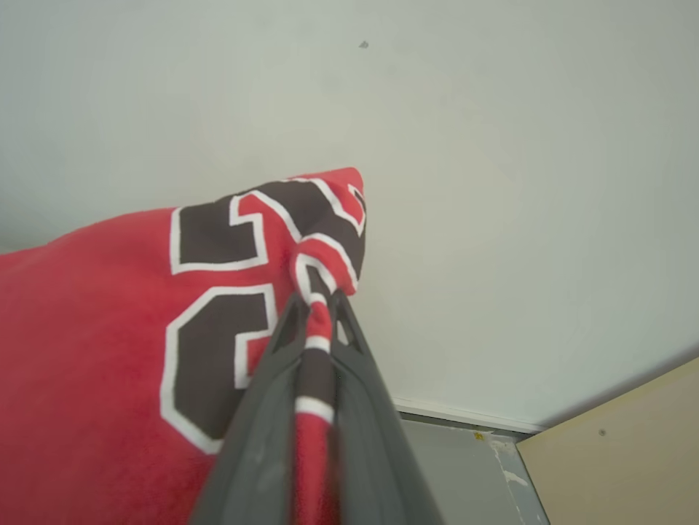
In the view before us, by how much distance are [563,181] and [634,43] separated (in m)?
0.14

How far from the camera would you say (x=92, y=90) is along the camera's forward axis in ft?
0.92

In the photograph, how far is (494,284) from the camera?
1.690 feet

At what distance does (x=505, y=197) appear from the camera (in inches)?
17.08

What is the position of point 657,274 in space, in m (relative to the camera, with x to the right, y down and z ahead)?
(0.459, 0.018, 0.546)

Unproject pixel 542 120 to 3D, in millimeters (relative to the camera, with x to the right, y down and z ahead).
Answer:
(203, -150, 385)

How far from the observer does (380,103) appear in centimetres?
34.2

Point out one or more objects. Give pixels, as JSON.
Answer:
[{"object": "black numerals", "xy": [213, 240]}]

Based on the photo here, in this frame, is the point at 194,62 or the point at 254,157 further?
the point at 254,157

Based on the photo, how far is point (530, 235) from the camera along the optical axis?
1.519 ft

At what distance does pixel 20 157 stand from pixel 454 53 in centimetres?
40.7

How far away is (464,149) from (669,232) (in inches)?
13.64

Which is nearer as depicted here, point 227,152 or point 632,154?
point 227,152

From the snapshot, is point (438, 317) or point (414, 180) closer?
point (414, 180)

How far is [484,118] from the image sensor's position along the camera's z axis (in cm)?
37.4

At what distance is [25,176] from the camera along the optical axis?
315 millimetres

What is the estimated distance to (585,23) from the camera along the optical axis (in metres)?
0.33

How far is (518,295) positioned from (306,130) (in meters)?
0.38
